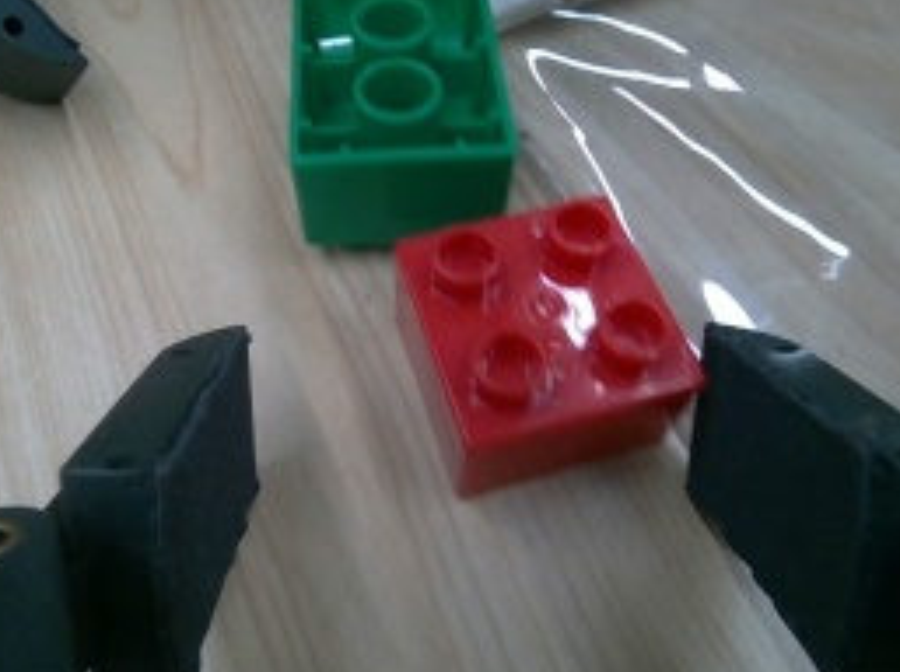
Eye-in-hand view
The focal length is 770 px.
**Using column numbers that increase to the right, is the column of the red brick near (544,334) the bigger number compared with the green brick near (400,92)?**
yes

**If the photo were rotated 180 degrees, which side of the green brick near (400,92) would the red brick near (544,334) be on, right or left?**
left

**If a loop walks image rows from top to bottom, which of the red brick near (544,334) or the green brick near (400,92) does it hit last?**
the red brick

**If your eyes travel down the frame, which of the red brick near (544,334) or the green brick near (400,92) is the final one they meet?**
the red brick

